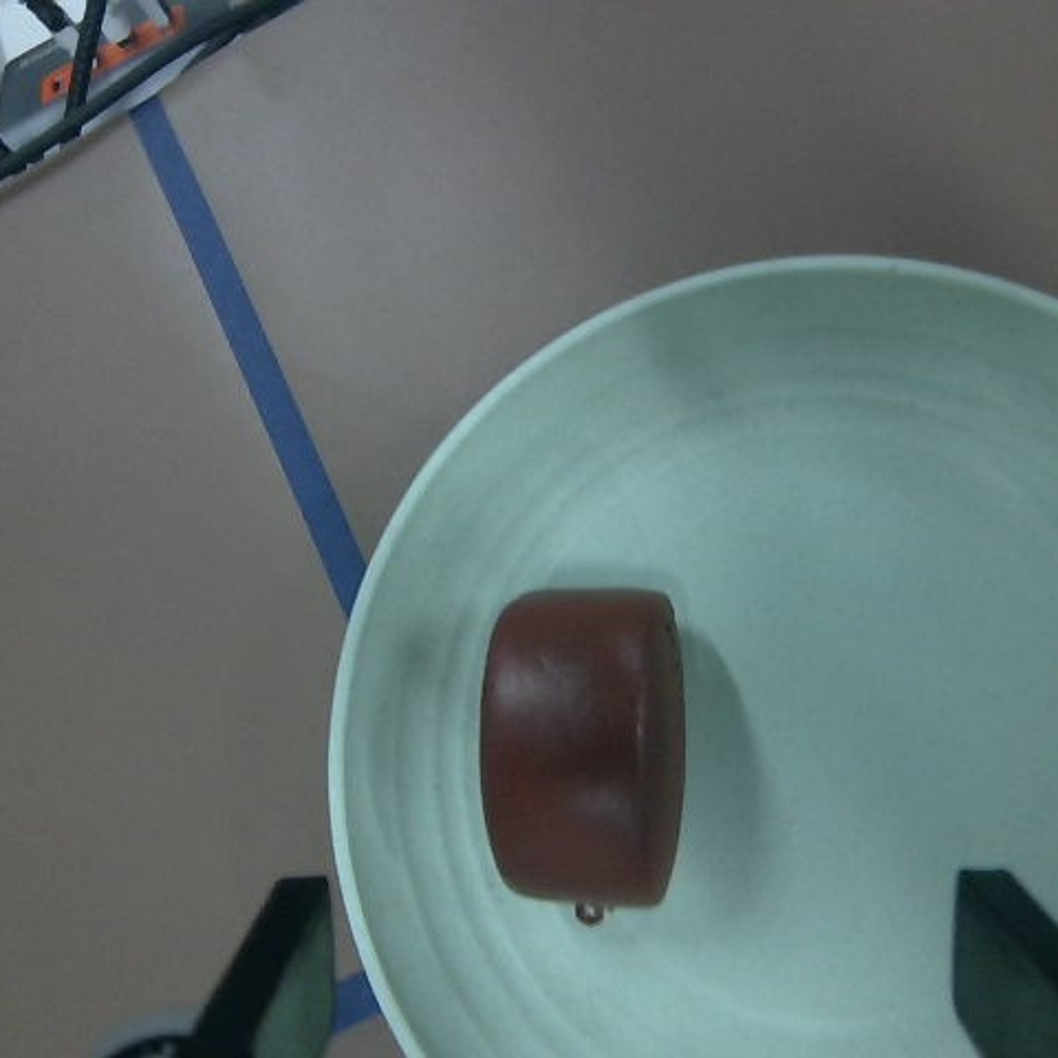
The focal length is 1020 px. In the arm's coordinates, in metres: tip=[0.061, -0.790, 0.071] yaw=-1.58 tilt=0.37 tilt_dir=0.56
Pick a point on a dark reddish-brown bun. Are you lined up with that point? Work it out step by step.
Dark reddish-brown bun: pixel (585, 746)
Spot straight below the gripper: (658, 874)
Offset right in the picture ~ -0.011 m
Offset up in the picture ~ 0.024 m
Picture right, in the arm's axes = (cos(yaw), sin(yaw)) = (cos(-1.58), sin(-1.58)) = (-0.009, -1.000)
Picture up, in the arm's axes = (-sin(yaw), cos(yaw)) = (1.000, -0.009)
Move = offset right * picture right + offset up * picture up = -0.011 * (-0.009, -1.000) + 0.024 * (1.000, -0.009) = (0.024, 0.011) m
New position = tip + move = (0.061, -0.790) + (0.024, 0.011) = (0.085, -0.779) m
Length of the move = sqrt(0.024**2 + 0.011**2) = 0.026 m
Lined up (within 0.02 m)? 0.026 >= 0.02, so no
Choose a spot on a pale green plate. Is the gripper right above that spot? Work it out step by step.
Pale green plate: pixel (904, 571)
Spot straight below the gripper: (658, 874)
Offset right in the picture ~ 0.051 m
Offset up in the picture ~ 0.059 m
Picture right, in the arm's axes = (cos(yaw), sin(yaw)) = (cos(-1.58), sin(-1.58)) = (-0.009, -1.000)
Picture up, in the arm's axes = (-sin(yaw), cos(yaw)) = (1.000, -0.009)
Move = offset right * picture right + offset up * picture up = 0.051 * (-0.009, -1.000) + 0.059 * (1.000, -0.009) = (0.059, -0.052) m
New position = tip + move = (0.061, -0.790) + (0.059, -0.052) = (0.120, -0.842) m
Length of the move = sqrt(0.059**2 + (-0.052)**2) = 0.079 m
Lined up (within 0.02 m)? 0.079 >= 0.02, so no
